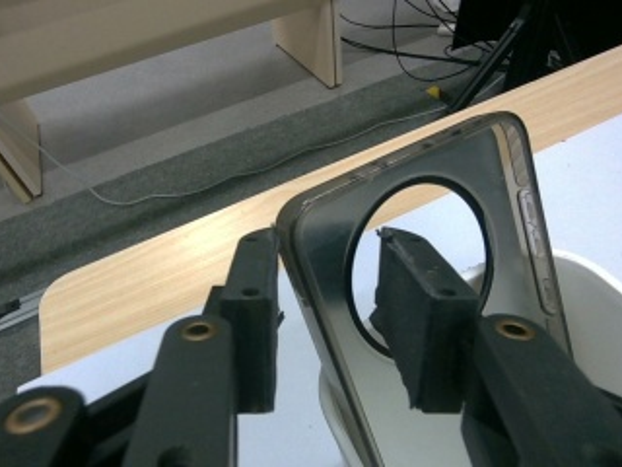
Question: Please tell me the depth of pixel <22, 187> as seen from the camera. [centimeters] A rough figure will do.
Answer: The camera is 139 centimeters from pixel <22, 187>.

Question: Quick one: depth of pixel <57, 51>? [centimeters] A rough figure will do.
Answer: Roughly 121 centimeters from the viewpoint.

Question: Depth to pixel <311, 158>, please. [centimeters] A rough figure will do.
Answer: Around 143 centimeters.

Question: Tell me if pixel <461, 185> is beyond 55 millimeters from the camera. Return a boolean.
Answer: true

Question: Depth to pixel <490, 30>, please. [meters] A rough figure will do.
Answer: Approximately 1.39 meters.

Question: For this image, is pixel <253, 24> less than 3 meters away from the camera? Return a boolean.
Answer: true

